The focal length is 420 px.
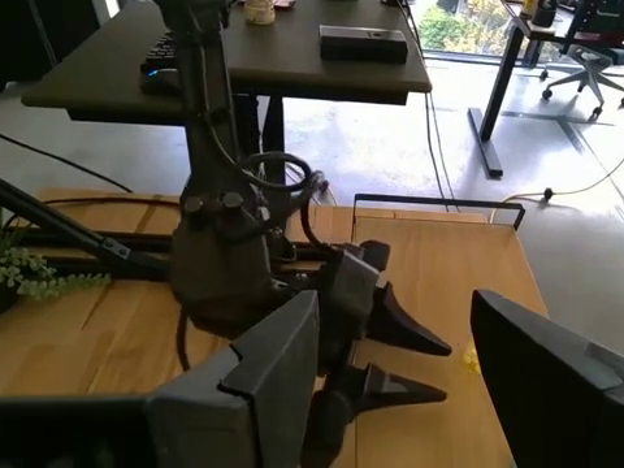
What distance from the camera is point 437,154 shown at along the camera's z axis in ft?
7.842

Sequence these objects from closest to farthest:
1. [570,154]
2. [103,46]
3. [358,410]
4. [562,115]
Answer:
[358,410] < [103,46] < [570,154] < [562,115]

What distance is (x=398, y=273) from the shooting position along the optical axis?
435mm

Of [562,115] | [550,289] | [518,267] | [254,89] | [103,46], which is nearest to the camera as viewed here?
[518,267]

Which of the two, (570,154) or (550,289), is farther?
(570,154)

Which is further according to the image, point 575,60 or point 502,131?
point 575,60

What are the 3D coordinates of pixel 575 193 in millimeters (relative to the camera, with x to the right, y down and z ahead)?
(1453, -227, 2158)

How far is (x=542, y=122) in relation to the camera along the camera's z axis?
2.698 metres

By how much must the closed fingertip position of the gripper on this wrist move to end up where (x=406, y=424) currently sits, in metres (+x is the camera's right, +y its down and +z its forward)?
(0.051, 0.132, 0.218)

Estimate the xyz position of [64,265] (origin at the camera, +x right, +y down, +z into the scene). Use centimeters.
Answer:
(-32.9, 4.3, 60.5)

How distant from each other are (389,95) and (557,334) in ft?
2.605

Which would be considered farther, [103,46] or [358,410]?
[103,46]

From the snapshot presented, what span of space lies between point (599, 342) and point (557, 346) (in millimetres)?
1819

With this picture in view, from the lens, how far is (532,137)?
8.437ft

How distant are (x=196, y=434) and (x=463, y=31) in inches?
151.34

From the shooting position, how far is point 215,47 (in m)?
0.340

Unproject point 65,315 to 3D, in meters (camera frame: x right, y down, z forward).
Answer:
(-0.312, 0.104, 0.577)

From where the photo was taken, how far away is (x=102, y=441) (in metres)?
0.037

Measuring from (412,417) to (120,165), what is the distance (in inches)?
88.52

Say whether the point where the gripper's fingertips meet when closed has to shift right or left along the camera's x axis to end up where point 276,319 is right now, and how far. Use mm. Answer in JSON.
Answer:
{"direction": "left", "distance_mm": 31}

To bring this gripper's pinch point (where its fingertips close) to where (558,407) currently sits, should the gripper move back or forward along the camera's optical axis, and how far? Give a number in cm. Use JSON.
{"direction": "back", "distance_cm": 4.3}

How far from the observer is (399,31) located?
87.4cm

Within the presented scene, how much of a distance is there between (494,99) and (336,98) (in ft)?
6.353

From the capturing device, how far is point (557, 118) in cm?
274.7

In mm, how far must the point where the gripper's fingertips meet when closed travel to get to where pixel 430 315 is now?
311

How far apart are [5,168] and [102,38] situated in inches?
59.64

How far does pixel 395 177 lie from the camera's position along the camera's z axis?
2.236m
